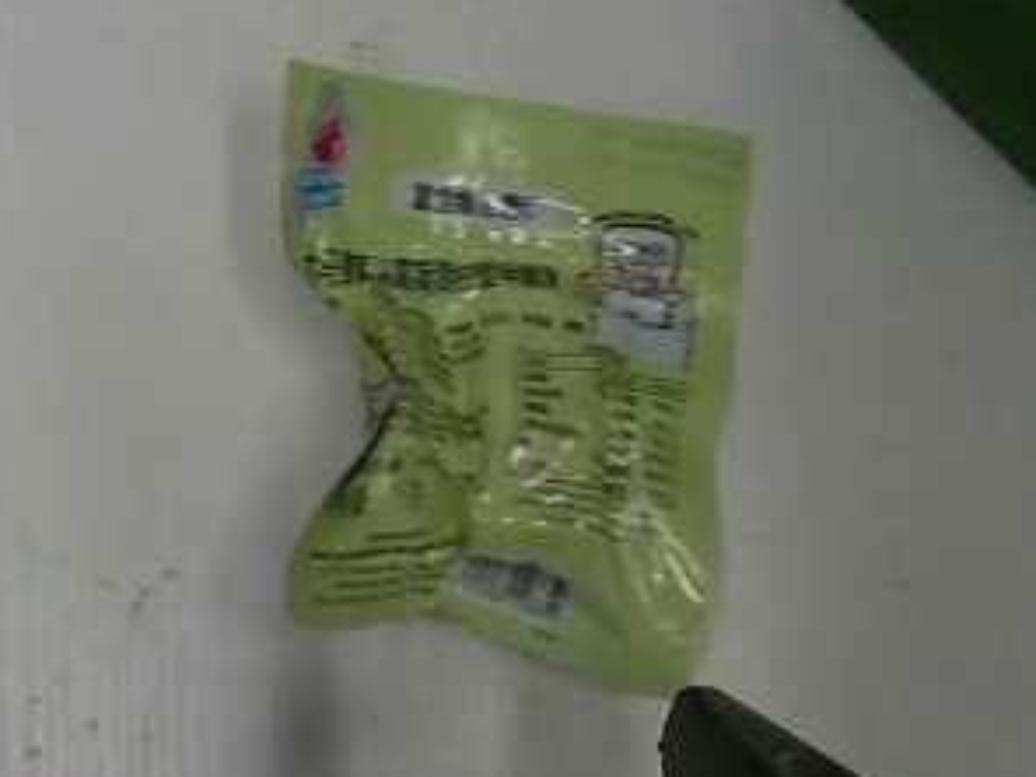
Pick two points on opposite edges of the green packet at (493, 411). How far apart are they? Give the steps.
Physical span ≈ 9.7 cm
Edge pixels: (474, 629), (521, 102)
Apparent span = sqrt((521 - 474)^2 + (629 - 102)^2) = 529 px
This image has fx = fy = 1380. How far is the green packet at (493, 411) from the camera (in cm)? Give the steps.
Depth = focal length * physical span / apparent span = 1380 * 9.7 / 529 = 25.3 cm
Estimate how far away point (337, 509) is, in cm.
22.3
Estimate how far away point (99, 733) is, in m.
0.252
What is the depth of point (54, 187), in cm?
26.2
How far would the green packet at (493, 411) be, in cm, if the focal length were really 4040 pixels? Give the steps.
Depth = focal length * physical span / apparent span = 4040 * 9.7 / 529 = 74.1 cm
